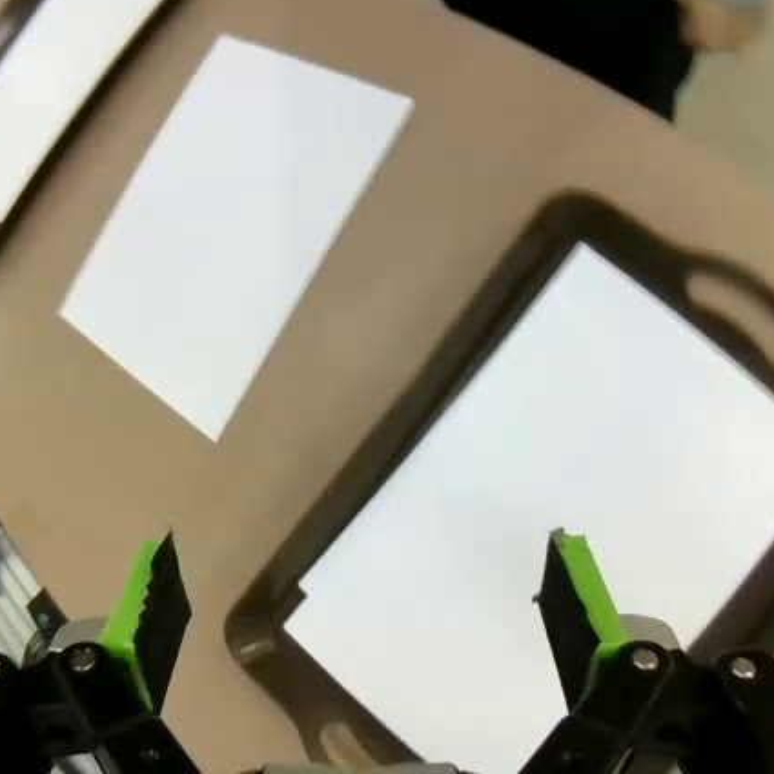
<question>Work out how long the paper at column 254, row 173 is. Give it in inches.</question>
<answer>11.5</answer>
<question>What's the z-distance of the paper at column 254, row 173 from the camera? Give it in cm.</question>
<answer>50.5</answer>
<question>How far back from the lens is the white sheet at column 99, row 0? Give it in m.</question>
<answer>0.609</answer>
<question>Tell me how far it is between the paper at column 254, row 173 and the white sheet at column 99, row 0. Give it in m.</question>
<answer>0.335</answer>
